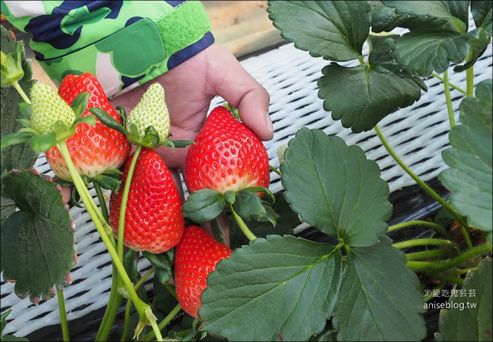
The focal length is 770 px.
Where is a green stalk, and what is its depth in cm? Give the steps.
Location: (104, 238)
Endpoints: (58, 144), (156, 336)
Size in the image = sqrt((156 - 58)^2 + (336 - 144)^2) = 216 px
Real size: about 9.2 cm
Depth = focal length * real size / size in the image = 770 * 9.2 / 216 = 32.8 cm
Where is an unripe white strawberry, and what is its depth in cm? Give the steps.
Location: (151, 112)
Endpoints: (152, 84), (159, 141)
Size in the image = sqrt((159 - 152)^2 + (141 - 84)^2) = 57 px
Real size: about 2.6 cm
Depth = focal length * real size / size in the image = 770 * 2.6 / 57 = 35.1 cm
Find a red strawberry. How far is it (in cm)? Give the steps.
Location: (90, 137)
Endpoints: (86, 73), (93, 176)
Size in the image = sqrt((93 - 86)^2 + (176 - 73)^2) = 103 px
Real size: about 4.8 cm
Depth = focal length * real size / size in the image = 770 * 4.8 / 103 = 35.9 cm
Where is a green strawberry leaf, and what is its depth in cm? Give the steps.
Location: (335, 188)
Endpoints: (291, 139), (380, 235)
Size in the image = sqrt((380 - 291)^2 + (235 - 139)^2) = 131 px
Real size: about 6.0 cm
Depth = focal length * real size / size in the image = 770 * 6.0 / 131 = 35.3 cm
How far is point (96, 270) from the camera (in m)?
0.47
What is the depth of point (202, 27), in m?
0.47
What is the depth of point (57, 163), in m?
0.35
